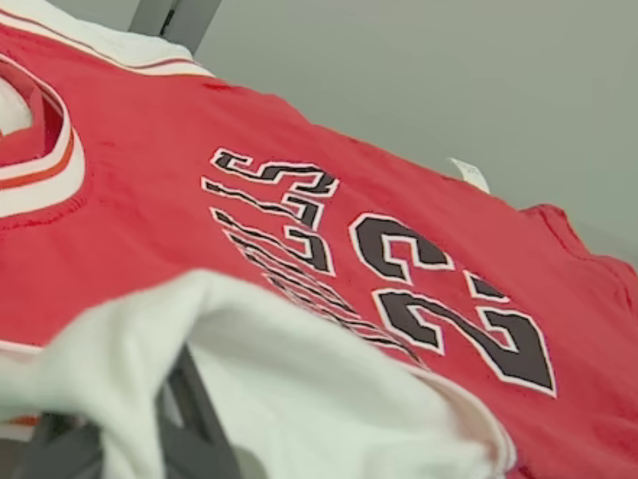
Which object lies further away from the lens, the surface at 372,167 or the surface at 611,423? The surface at 372,167.
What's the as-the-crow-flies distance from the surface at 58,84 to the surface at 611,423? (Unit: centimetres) Approximately 28.4 cm.
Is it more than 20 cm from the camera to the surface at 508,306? Yes.
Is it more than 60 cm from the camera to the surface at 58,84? No.
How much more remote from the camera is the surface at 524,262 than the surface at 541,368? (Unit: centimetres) Approximately 9.2 cm.
